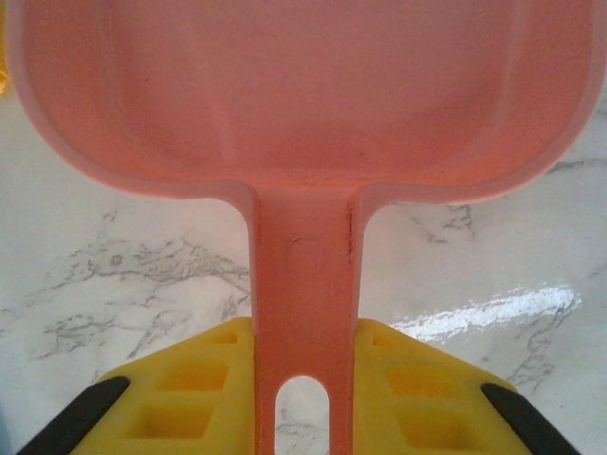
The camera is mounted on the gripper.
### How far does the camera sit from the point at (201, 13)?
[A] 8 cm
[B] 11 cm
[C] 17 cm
[B] 11 cm

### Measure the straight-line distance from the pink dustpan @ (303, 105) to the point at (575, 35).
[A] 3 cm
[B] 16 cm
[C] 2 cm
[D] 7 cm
[D] 7 cm

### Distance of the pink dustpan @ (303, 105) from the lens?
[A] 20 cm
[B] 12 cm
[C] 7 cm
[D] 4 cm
[B] 12 cm

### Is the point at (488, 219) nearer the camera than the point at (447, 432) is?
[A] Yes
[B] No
[B] No

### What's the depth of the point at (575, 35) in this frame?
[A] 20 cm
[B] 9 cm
[B] 9 cm

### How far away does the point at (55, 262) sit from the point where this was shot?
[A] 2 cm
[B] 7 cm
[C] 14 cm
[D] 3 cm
[C] 14 cm

